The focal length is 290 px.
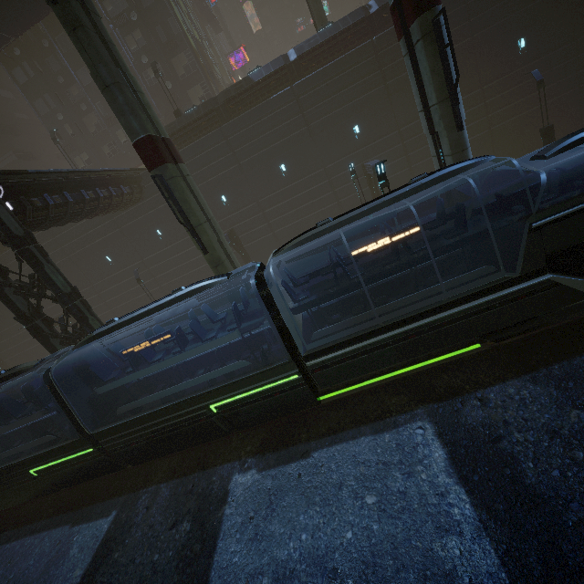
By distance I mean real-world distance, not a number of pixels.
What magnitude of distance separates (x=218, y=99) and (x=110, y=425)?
900 inches

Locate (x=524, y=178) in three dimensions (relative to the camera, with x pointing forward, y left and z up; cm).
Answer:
(677, -538, 263)

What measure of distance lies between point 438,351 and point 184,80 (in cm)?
3559

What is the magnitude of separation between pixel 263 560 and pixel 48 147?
5207 cm

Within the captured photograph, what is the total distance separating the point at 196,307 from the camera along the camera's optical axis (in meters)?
27.5

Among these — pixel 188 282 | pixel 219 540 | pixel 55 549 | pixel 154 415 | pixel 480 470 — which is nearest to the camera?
pixel 480 470

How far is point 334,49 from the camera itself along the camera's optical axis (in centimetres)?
2030

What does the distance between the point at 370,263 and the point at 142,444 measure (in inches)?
406

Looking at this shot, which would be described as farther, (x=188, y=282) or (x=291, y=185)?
(x=188, y=282)

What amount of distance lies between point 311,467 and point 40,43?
45.3 m

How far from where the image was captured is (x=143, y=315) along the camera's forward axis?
9609mm

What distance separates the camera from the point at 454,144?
34.6ft

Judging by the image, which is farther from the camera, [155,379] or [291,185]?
[291,185]

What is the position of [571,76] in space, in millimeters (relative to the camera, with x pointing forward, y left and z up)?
(20062, -19216, 14827)

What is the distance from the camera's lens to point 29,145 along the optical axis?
36.5 m

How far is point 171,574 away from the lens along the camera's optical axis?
320 inches

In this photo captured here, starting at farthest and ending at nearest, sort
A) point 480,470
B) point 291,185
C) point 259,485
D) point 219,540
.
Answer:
point 291,185
point 259,485
point 219,540
point 480,470

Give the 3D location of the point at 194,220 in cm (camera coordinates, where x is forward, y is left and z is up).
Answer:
(1194, 397, 293)

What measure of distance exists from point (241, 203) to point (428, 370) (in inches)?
775

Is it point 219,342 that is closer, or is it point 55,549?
point 219,342

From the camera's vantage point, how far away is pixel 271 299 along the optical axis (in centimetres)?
923

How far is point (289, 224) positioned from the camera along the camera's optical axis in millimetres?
24812

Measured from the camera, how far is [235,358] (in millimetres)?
10953
